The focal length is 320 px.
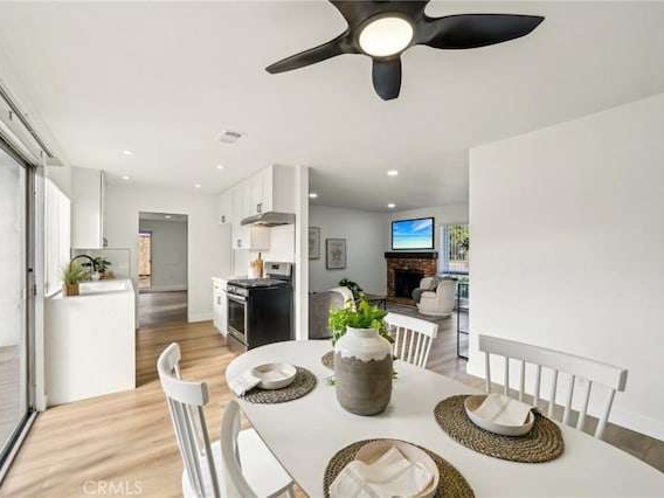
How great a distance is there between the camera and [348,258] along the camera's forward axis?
846 cm

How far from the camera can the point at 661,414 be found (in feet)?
7.32

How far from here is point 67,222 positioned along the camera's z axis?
4168 millimetres

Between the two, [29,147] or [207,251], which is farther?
[207,251]

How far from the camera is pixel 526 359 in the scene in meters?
1.47

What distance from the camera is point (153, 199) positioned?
5434 mm

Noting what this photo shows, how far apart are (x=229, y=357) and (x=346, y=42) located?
363 centimetres

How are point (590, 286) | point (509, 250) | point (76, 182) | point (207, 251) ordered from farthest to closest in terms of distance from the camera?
point (207, 251) > point (76, 182) > point (509, 250) > point (590, 286)

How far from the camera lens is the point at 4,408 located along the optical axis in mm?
2171

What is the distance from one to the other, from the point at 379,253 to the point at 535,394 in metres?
7.60

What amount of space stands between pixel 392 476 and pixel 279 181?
3555 mm

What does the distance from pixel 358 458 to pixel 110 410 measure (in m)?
2.70

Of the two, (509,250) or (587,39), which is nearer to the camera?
(587,39)

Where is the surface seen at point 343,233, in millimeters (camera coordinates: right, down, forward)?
(293, -413, 8352)

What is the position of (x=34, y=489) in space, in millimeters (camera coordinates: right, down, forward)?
(-1675, 1354, 1782)

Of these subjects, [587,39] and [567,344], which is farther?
[567,344]

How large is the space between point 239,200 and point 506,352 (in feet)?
14.4

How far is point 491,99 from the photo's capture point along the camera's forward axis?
7.44 ft

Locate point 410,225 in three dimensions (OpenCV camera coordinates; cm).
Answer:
(211, -64, 847)

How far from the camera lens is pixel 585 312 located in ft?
8.43

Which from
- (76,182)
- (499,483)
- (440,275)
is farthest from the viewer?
(440,275)

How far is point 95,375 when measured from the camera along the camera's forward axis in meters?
2.91

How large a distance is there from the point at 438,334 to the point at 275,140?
3.78m
